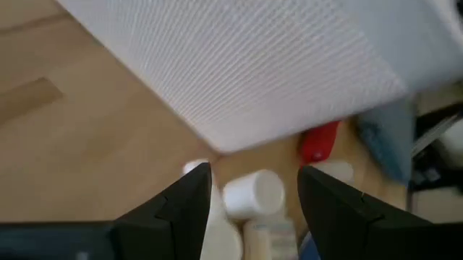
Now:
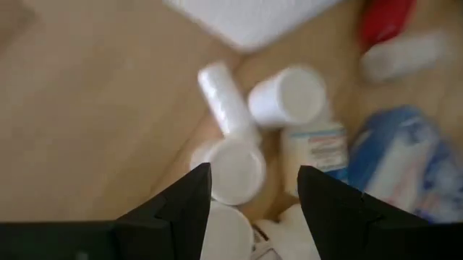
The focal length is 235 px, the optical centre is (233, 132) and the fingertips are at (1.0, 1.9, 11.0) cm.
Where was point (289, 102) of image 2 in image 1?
[261, 196]
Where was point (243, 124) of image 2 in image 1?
[218, 213]
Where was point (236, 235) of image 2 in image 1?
out of view
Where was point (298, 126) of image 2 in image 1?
[264, 216]
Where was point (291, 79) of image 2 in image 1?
[263, 178]
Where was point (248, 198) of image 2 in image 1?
out of view
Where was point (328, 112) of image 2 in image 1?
[284, 209]
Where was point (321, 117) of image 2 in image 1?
[281, 211]
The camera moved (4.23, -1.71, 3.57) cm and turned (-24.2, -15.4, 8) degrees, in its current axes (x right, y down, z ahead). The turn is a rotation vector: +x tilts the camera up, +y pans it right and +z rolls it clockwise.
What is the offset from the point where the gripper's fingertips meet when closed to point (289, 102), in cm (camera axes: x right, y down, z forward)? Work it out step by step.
Same point in image 1: (261, 196)
Lens distortion: small
Without the rotation = (261, 196) rotated by (24.2, 15.4, -8) degrees = (330, 86)
Disparity in x = 330 − 289 = 41 px
Pixels from centre = 330 − 233 = 97 px
Depth = (focal length × move right − pixels from centre × move ahead) ÷ disparity = (235 × 4.23 − 97 × 3.57) ÷ 41 = (994.05 − 346.29) ÷ 41 = 647.76 ÷ 41 = 15.8 cm
Right of the camera = (x − centre x) × depth ÷ focal length = (289 − 233) × 15.8 ÷ 235 = 3.8 cm
Down from the camera = (y − centre y) × depth ÷ focal length = (102 − 132) × 15.8 ÷ 235 = -2.0 cm
From the fingertips = (right, down, depth) − fingertips = (3.8, -2.0, 15.8) − (1.0, 1.9, 11.0) = (2.8, -3.9, 4.8) cm
Would closing now pinch that exact spot? no
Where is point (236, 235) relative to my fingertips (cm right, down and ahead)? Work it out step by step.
Same point in image 1: out of view, so can't triangulate
Depth ≈ 14.3 cm
Right of the camera = (x − centre x) × depth ÷ focal length = (236 − 233) × 14.3 ÷ 235 = 0.2 cm
Down from the camera = (y − centre y) × depth ÷ focal length = (235 − 132) × 14.3 ÷ 235 = 6.3 cm
From the fingertips = (right, down, depth) − fingertips = (0.2, 6.3, 14.3) − (1.0, 1.9, 11.0) = (-0.8, 4.4, 3.3) cm
Would closing now pinch that exact spot? no
